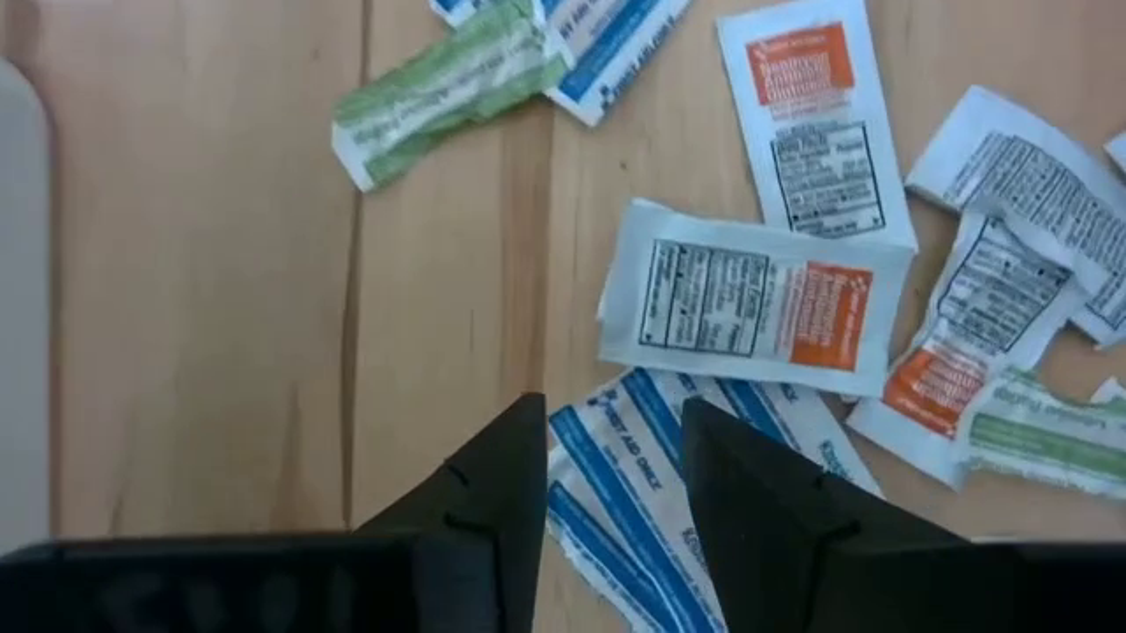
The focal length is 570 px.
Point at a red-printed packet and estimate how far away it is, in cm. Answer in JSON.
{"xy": [741, 299], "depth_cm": 12.5}
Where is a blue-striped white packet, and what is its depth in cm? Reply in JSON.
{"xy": [620, 516], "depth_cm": 12.6}
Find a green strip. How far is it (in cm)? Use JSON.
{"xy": [998, 433], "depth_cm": 12.4}
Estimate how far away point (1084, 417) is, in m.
0.124
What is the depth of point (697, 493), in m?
0.095
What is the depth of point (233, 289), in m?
0.131
